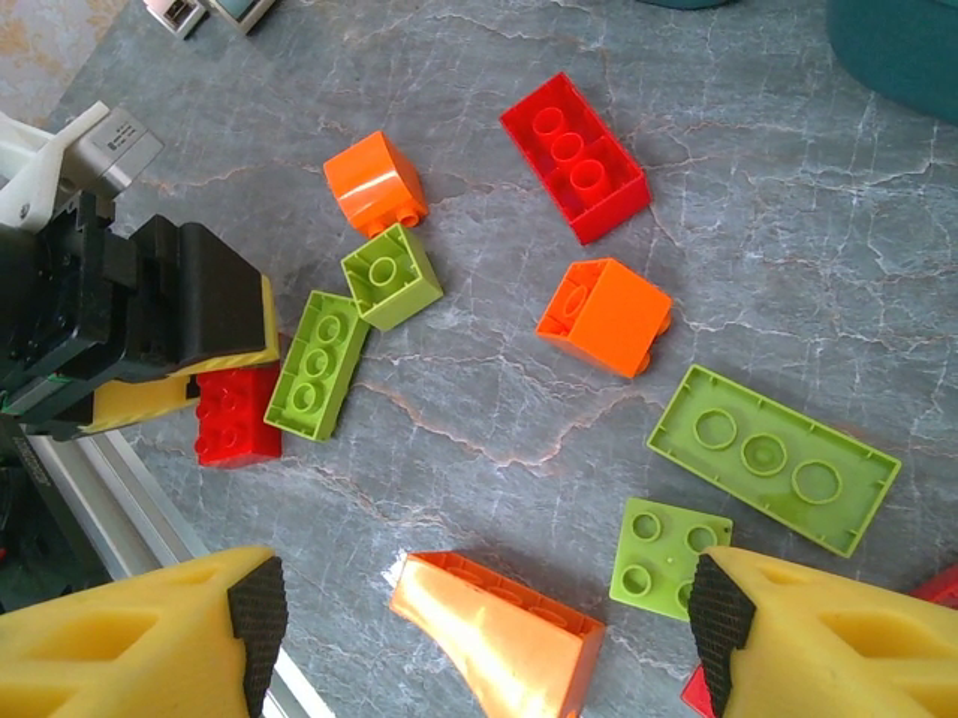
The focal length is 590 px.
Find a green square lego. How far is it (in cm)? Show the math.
Position in the image: (669, 558)
Edge pixels: (657, 614), (681, 508)
Apparent size = √((681 - 657)² + (614 - 508)²) = 109 px
Real size ≈ 3.2 cm
Distance from the camera = focal length × real size / apparent size = 590 × 3.2 / 109 = 17.3 cm
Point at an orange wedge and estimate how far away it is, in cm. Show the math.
Position in the image: (502, 628)
Edge pixels: (393, 597), (586, 689)
Apparent size = √((586 - 393)² + (689 - 597)²) = 214 px
Real size ≈ 6.7 cm
Distance from the camera = focal length × real size / apparent size = 590 × 6.7 / 214 = 18.5 cm
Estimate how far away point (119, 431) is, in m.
0.319
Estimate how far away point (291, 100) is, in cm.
33.7
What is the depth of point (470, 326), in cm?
24.7
